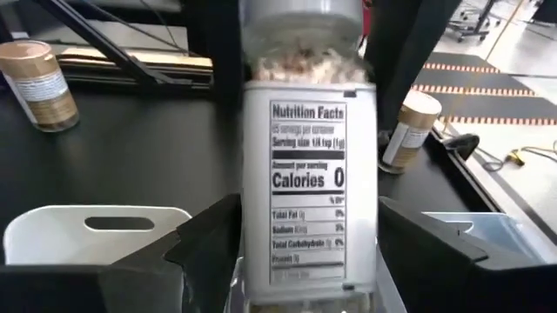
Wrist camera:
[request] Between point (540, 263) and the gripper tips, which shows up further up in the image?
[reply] the gripper tips
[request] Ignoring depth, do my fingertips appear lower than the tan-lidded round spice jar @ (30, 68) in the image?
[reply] yes
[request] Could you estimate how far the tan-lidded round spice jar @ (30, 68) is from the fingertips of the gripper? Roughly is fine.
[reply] approx. 17 inches
